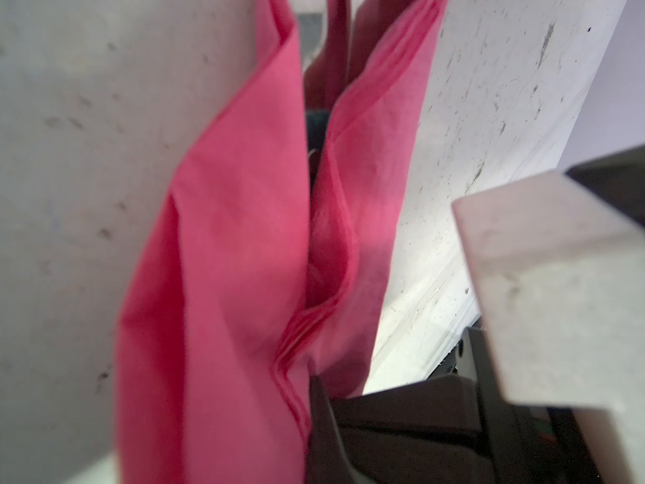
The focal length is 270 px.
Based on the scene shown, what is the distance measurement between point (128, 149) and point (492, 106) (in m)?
0.209

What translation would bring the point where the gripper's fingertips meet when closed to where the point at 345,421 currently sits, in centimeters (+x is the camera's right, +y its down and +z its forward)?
(1.5, 1.2, 0.6)

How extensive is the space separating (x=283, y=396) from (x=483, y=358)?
0.078m

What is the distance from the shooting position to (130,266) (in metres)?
0.060

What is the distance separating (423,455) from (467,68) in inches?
6.23

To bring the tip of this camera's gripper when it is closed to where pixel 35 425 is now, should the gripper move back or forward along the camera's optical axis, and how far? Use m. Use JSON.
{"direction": "back", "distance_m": 0.037}

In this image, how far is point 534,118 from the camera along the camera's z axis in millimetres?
271

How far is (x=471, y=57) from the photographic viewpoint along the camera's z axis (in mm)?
140

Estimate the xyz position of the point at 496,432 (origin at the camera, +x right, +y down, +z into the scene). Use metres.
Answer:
(0.052, 0.053, 0.086)

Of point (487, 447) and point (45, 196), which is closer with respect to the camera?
point (45, 196)

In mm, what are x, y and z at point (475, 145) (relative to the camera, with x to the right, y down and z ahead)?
(100, -60, 186)

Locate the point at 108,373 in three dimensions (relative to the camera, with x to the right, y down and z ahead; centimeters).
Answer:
(-5.4, 3.1, 6.5)

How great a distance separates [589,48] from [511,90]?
0.849 feet

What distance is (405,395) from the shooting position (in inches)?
3.99

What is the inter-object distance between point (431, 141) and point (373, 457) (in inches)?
5.08

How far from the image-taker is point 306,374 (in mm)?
88

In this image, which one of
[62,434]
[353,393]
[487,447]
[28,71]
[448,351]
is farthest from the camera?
[448,351]

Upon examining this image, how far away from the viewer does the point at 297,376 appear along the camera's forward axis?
8.2cm

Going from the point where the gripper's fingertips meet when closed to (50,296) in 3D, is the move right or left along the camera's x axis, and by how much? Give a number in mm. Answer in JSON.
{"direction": "left", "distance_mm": 47}

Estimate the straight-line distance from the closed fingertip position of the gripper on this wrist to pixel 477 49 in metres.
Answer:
0.171

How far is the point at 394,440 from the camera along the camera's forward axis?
0.090m

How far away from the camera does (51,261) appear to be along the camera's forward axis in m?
0.049

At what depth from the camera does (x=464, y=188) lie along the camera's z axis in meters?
0.200

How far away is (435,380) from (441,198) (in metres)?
0.109

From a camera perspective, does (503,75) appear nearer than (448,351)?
Yes

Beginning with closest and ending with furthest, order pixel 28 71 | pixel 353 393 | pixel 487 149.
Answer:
pixel 28 71 < pixel 353 393 < pixel 487 149
